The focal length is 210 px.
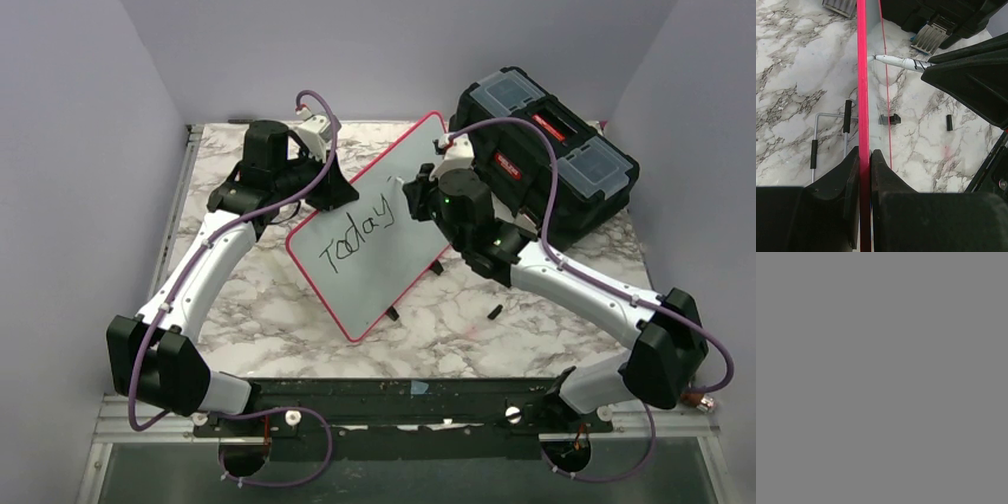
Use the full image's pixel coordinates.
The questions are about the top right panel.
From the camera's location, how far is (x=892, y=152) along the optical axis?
0.437 m

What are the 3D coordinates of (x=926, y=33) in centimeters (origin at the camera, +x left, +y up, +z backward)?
(-10.3, 21.5, -48.4)

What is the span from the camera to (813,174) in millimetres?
361

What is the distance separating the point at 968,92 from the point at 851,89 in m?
0.290

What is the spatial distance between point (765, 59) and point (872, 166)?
1.198 ft

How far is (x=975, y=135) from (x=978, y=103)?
403mm

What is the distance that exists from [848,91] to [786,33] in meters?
0.165

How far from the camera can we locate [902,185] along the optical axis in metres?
0.084

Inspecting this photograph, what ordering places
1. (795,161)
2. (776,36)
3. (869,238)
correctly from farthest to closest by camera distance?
(776,36)
(795,161)
(869,238)

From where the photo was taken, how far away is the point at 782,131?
35.6 centimetres

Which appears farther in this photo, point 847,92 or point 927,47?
point 927,47

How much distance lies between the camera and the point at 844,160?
114mm

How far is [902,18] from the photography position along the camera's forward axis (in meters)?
0.489

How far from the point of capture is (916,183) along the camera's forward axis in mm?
444

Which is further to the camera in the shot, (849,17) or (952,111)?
(952,111)

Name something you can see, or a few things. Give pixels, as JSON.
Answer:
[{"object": "wire stand", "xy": [847, 118]}]

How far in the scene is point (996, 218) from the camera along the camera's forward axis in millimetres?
33

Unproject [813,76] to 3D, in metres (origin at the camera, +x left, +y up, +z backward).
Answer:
(0.135, 0.097, -0.401)
